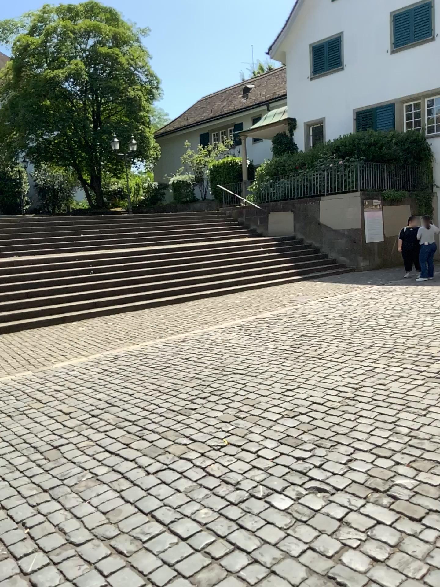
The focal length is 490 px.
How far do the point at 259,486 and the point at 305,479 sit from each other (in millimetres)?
283

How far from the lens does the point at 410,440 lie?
10.9 feet

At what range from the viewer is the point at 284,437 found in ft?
11.6

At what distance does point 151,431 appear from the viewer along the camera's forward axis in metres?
3.90

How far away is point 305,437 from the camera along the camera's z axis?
3.53m

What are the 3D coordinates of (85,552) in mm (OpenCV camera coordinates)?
(-671, 1286, 2395)

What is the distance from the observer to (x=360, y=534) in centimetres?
235

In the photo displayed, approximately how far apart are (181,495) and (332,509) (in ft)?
2.84

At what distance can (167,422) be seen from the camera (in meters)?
4.07

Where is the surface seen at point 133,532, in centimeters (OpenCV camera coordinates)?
(-46, 125, 252)

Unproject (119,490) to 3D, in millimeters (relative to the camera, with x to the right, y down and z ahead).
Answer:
(-617, 1206, 2945)

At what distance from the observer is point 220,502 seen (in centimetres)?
273

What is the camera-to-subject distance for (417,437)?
3348mm

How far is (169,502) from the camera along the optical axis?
278 centimetres
